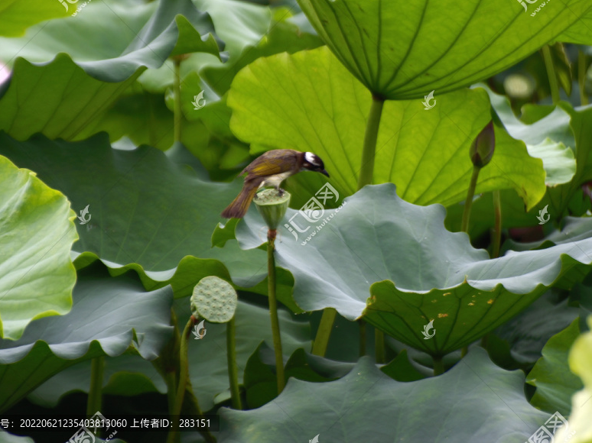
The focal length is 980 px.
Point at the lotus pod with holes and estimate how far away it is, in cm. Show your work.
Position in the image: (213, 300)
Endpoints: (198, 282), (230, 319)
Size in the image = √((230 − 198)² + (319 − 282)²) = 49 px
Physical size ≈ 6.9 cm
Distance from the camera = focal length × physical size / size in the image = 980 × 6.9 / 49 = 138.0 cm
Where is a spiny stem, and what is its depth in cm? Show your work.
Position in the image: (274, 312)
Endpoints: (268, 231), (281, 392)
Size in the image = √((281 − 268)² + (392 − 231)²) = 162 px
Physical size ≈ 24.0 cm
Distance from the camera = focal length × physical size / size in the image = 980 × 24.0 / 162 = 145.2 cm
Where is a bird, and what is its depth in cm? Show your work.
Position in the image: (271, 176)
Endpoints: (222, 211), (311, 152)
Size in the image = √((311 − 222)² + (211 − 152)²) = 107 px
Physical size ≈ 16.3 cm
Distance from the camera = focal length × physical size / size in the image = 980 × 16.3 / 107 = 149.3 cm
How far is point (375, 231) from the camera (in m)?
1.663
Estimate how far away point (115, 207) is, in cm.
182.7
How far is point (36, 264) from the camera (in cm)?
137.6
